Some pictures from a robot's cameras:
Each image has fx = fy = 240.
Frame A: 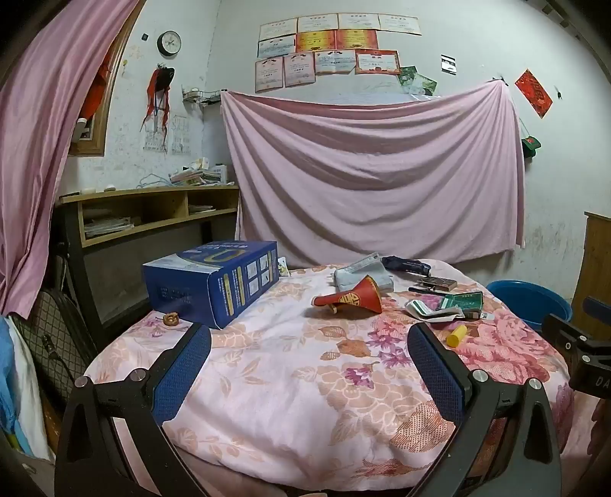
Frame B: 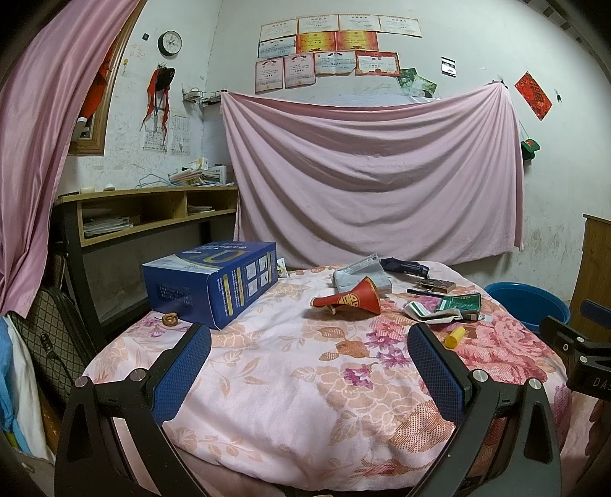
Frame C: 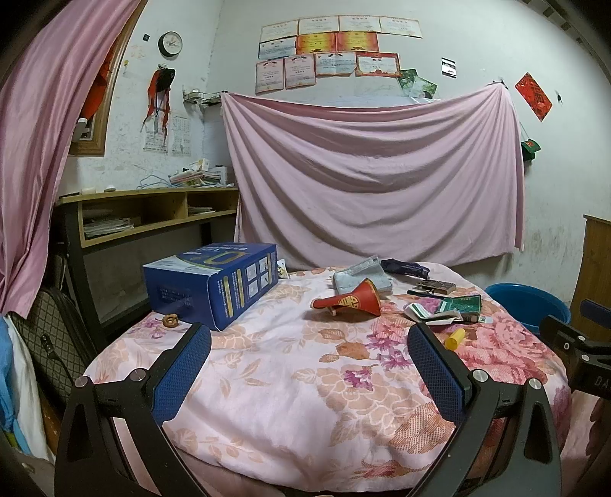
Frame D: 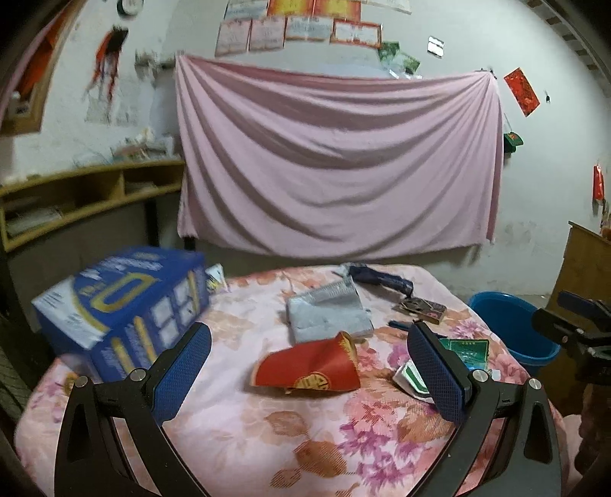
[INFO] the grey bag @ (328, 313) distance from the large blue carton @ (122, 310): 19.8 centimeters
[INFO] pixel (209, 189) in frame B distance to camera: 102.6 centimeters
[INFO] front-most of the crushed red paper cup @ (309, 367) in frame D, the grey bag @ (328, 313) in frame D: the crushed red paper cup
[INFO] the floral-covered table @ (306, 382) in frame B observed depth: 17.1 centimeters
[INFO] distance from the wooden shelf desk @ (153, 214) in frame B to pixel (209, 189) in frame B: 29.9 centimeters
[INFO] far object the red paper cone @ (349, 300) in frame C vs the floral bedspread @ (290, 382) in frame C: the red paper cone
